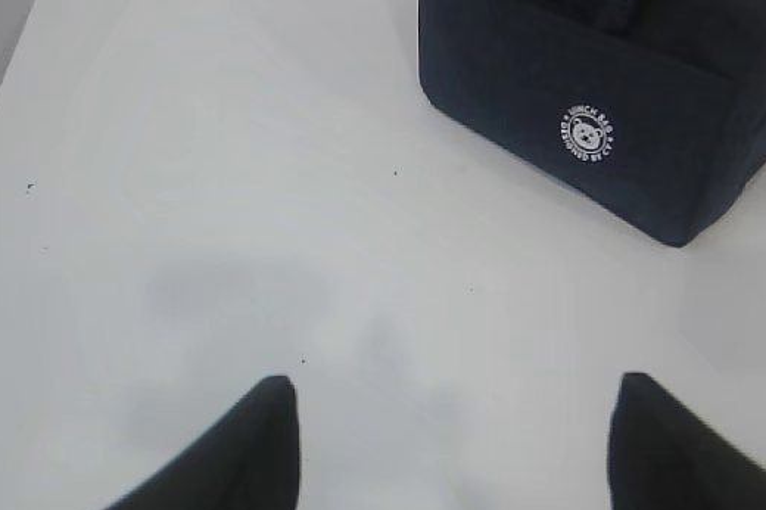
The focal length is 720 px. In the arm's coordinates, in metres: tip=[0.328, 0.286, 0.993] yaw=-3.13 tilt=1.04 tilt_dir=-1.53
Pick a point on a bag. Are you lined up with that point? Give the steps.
Bag: pixel (631, 53)
Spot straight below the gripper: below the image
Error right in the image ≈ 0.087 m
Error up in the image ≈ 0.250 m
Image right, in the arm's axes = (cos(yaw), sin(yaw)) = (cos(-3.13), sin(-3.13)) = (-1.000, -0.012)
Image up, in the arm's axes = (-sin(yaw), cos(yaw)) = (0.012, -1.000)
Move = error right × image right + error up × image up = 0.087 × (-1.000, -0.012) + 0.250 × (0.012, -1.000) = (-0.084, -0.251) m
New position = tip + move = (0.328, 0.286) + (-0.084, -0.251) = (0.244, 0.035) m
Length of the move = √((-0.084)² + (-0.251)²) = 0.265 m
Lined up (within 0.02 m)? 0.265 ≥ 0.02, so no
